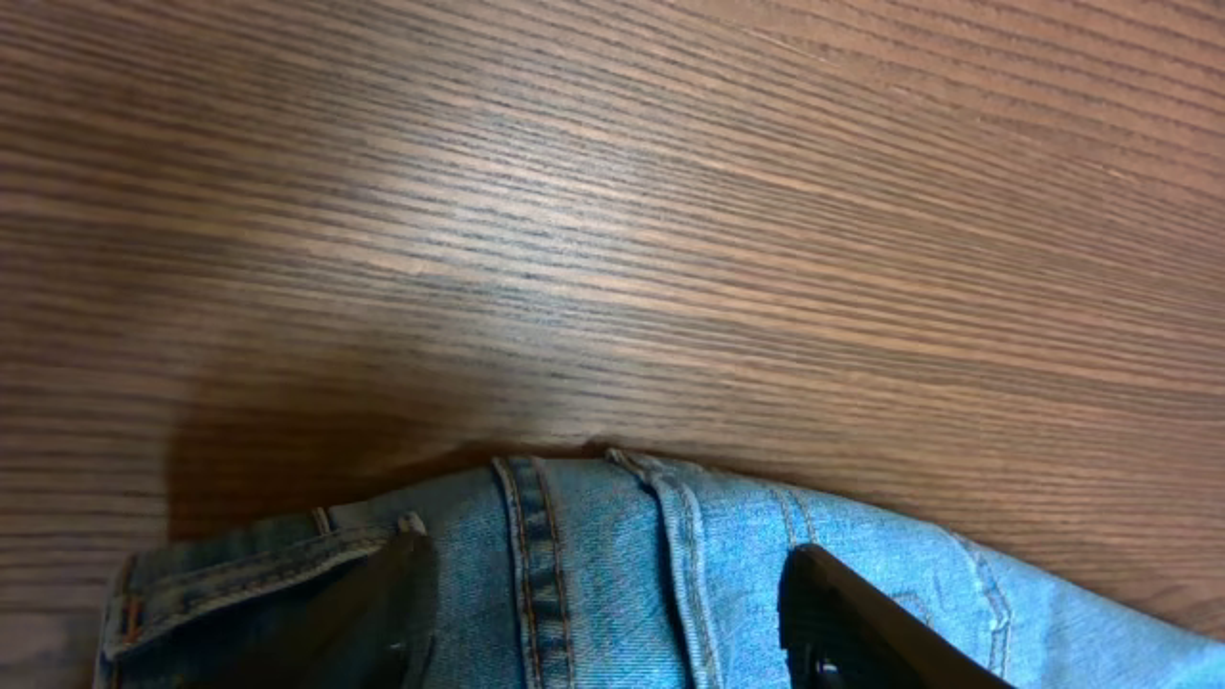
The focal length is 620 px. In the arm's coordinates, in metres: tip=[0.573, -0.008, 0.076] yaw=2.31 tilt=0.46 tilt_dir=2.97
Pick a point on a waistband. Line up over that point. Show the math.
Waistband: at (573, 502)
Spot straight below the gripper: (518, 440)
Gap right in the picture ≈ 0.008 m
Gap up in the picture ≈ -0.010 m
Picture right, in the arm's axes = (cos(yaw), sin(yaw)) = (cos(2.31), sin(2.31)) = (-0.674, 0.739)
Picture up, in the arm's axes = (-sin(yaw), cos(yaw)) = (-0.739, -0.674)
Move = gap right × picture right + gap up × picture up = 0.008 × (-0.674, 0.739) + (-0.010) × (-0.739, -0.674) = (0.002, 0.013) m
Target = tip + move = (0.573, -0.008) + (0.002, 0.013) = (0.575, 0.005) m
Length of the move = √(0.002² + 0.013²) = 0.013 m
Lined up to begin with (within 0.02 m)? 0.013 < 0.02, so yes
